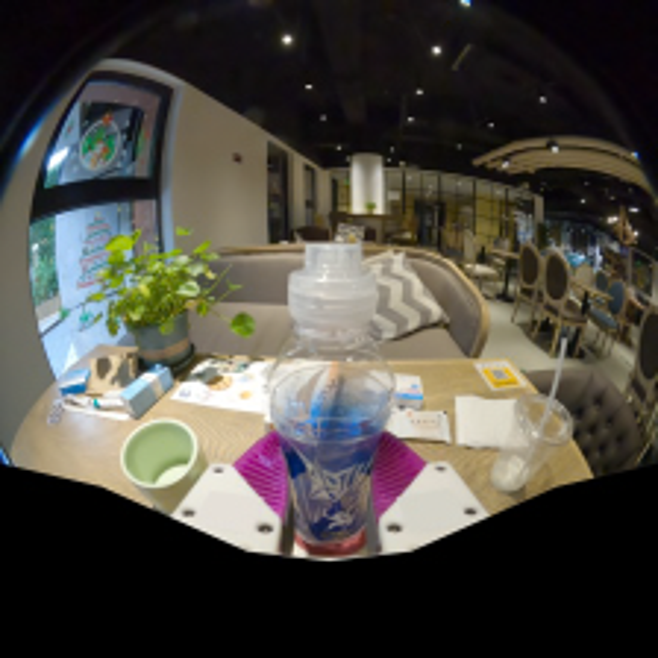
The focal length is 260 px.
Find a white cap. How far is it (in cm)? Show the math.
Location: (333, 289)
Edge pixels: (333, 245), (333, 327)
Size in the image = 327 - 245 = 82 px
Real size ≈ 3.0 cm
Distance = focal length · real size / size in the image = 260 · 3.0 / 82 = 9.5 cm
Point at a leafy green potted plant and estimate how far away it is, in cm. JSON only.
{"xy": [151, 292], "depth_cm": 36.6}
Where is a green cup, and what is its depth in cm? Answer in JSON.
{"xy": [163, 456], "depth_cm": 23.8}
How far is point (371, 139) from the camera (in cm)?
410.6
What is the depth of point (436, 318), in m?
1.12
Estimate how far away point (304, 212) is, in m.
4.91
